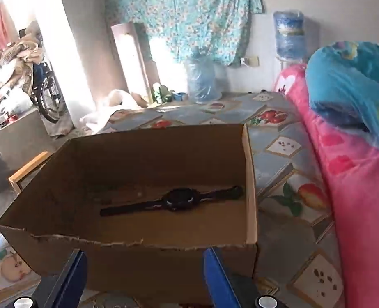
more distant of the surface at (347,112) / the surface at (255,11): The surface at (255,11).
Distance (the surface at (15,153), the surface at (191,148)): 1334 millimetres.
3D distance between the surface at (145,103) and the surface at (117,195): 1638 millimetres.
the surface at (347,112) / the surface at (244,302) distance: 443 millimetres.
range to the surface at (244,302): 71 millimetres.
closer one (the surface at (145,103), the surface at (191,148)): The surface at (191,148).
